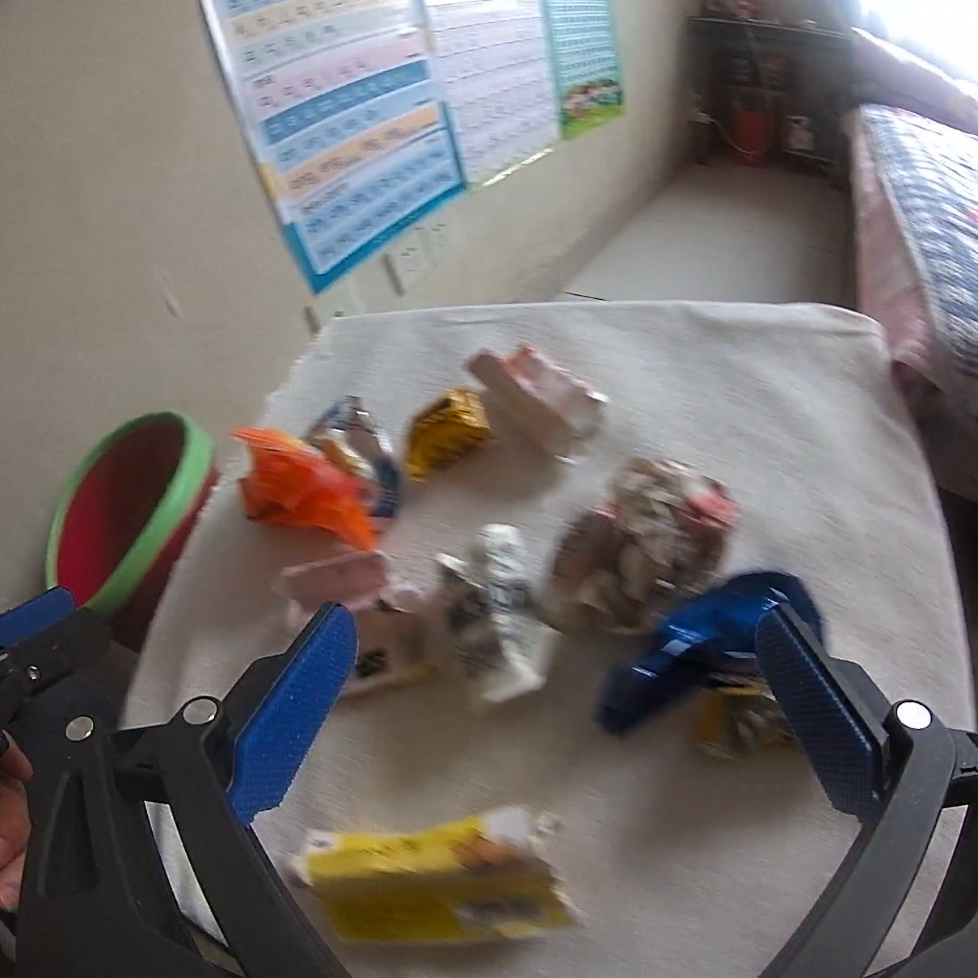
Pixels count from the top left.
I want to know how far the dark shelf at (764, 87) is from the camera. 62.2 in.
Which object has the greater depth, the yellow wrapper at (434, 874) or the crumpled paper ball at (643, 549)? The crumpled paper ball.
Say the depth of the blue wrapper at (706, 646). 7.4 in.
